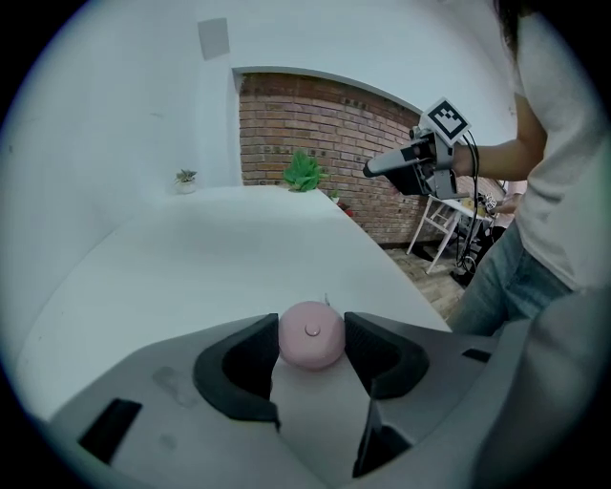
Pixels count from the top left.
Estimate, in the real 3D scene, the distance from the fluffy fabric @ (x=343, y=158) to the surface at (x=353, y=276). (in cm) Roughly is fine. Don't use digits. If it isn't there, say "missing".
missing
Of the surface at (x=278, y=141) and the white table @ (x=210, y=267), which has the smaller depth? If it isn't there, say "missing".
The white table @ (x=210, y=267)
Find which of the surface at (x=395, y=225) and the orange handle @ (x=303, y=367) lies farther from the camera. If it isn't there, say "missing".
missing
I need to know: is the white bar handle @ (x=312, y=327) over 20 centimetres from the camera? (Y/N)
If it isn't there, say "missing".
missing
